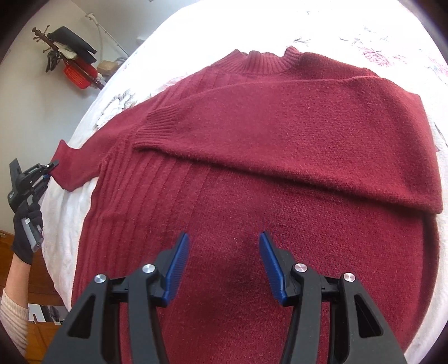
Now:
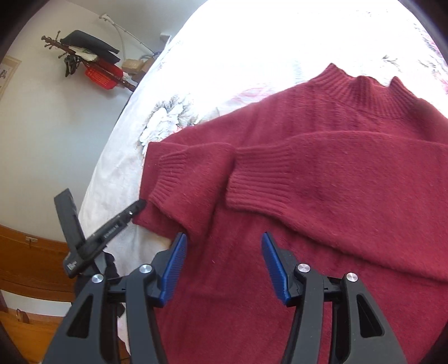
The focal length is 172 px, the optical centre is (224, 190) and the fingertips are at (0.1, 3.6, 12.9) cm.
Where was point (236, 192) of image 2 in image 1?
[139, 137]
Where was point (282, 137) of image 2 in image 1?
[178, 101]
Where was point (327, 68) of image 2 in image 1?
[230, 53]
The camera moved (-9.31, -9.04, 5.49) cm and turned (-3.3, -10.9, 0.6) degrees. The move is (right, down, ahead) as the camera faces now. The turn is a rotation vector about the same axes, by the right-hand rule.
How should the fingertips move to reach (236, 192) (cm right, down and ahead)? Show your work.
In image 1: (139, 137)
Lens distortion: too large to triangulate
Depth by eye ≈ 17.9 cm
Right of the camera = (x − centre x) × depth ÷ focal length = (236 − 224) × 17.9 ÷ 172 = 1.2 cm
Down from the camera = (y − centre y) × depth ÷ focal length = (192 − 190) × 17.9 ÷ 172 = 0.2 cm
Offset = (right, down, depth) − fingertips = (1.2, 0.2, 17.9) − (0.1, 3.6, 12.9) = (1.1, -3.4, 5.0) cm
Between the fingers? no
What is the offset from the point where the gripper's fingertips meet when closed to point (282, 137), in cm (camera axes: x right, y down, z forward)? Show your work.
In image 1: (178, 101)
Lens distortion: too large to triangulate
Depth by eye ≈ 17.7 cm
Right of the camera ≈ 6.5 cm
Down from the camera ≈ -5.9 cm
Offset = (right, down, depth) − fingertips = (6.5, -5.9, 17.7) − (0.1, 3.6, 12.9) = (6.4, -9.5, 4.8) cm
Between the fingers? no
